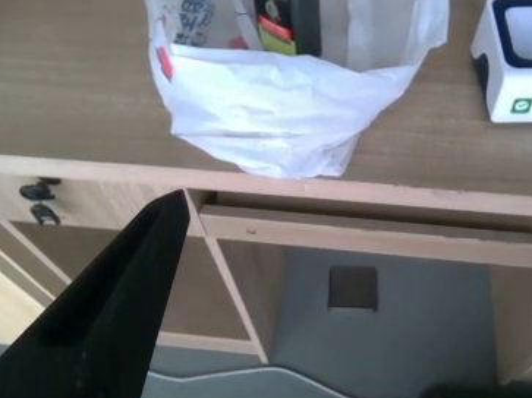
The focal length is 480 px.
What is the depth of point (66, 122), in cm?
46.1
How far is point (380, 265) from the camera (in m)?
1.189
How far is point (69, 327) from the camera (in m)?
0.086
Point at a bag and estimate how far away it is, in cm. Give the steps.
Location: (274, 110)
Edges: (150, 64), (419, 64)
Span in the image = 419 - 150 = 269 px
Physical span ~ 22.9 cm
Depth = focal length * physical span / span in the image = 480 * 22.9 / 269 = 40.9 cm
